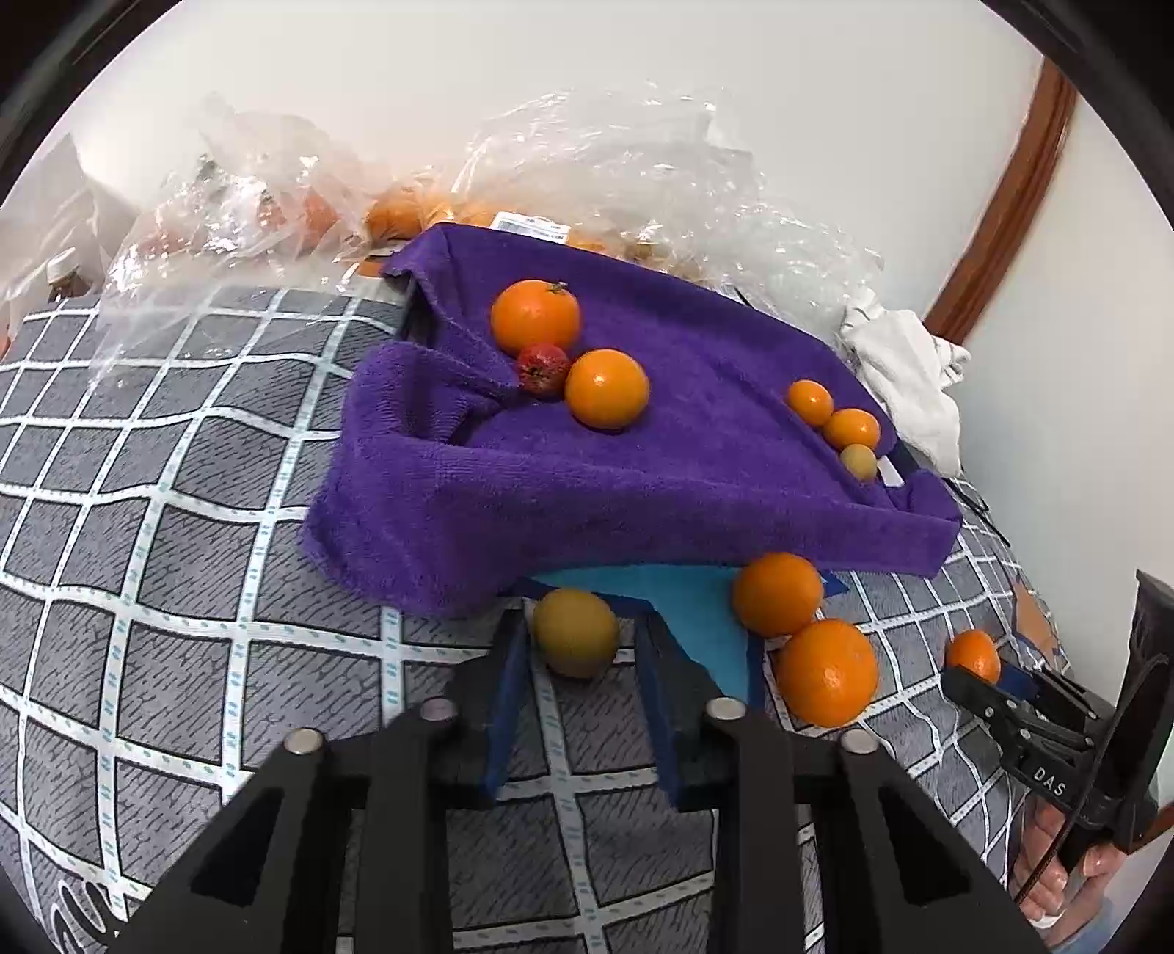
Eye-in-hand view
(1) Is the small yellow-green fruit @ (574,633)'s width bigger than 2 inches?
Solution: no
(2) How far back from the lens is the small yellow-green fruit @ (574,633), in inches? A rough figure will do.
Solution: The camera is separated from the small yellow-green fruit @ (574,633) by 4 inches.
